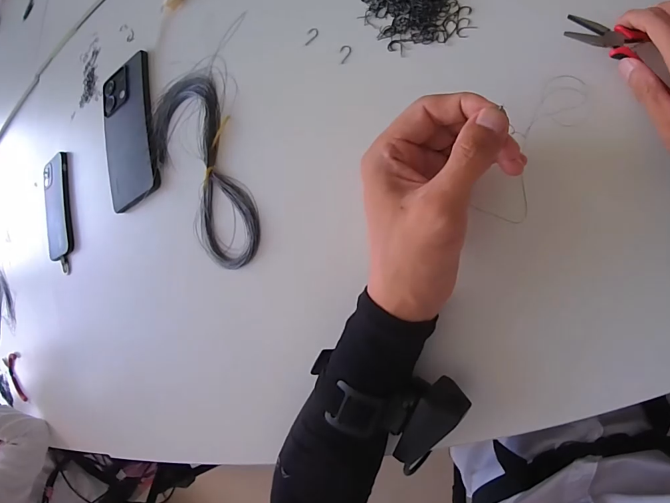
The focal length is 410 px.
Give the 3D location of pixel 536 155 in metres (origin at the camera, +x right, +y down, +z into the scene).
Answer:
(0.129, -0.065, 0.238)

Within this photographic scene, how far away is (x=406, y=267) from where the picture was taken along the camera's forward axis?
208mm

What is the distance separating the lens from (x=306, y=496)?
10.65 inches

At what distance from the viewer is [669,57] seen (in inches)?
6.11

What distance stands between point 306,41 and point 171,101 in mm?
150

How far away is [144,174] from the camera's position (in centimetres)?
36.7

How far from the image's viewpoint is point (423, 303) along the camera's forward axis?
0.220m

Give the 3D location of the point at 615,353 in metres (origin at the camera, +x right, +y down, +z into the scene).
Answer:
(0.194, 0.073, 0.230)

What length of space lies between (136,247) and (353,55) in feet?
0.955

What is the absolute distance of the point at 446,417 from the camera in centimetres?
24.0

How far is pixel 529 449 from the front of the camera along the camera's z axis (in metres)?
0.362

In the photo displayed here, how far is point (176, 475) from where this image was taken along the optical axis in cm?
90.3

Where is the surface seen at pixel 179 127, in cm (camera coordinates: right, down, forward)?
(-15.2, -11.5, 35.6)

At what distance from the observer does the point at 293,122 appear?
12.27 inches
